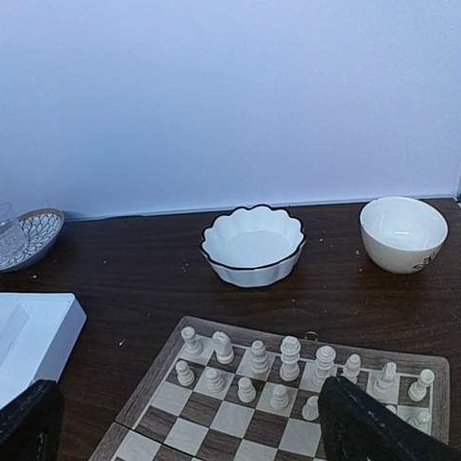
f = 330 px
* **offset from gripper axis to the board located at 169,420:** left: 0.7 inches / down: 6.7 inches
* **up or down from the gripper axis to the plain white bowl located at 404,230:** down
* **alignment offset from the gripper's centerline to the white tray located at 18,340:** left: 9.4 inches / down: 8.6 inches
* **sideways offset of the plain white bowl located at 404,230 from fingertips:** right: 11.6 inches
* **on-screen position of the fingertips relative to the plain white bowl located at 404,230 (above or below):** below
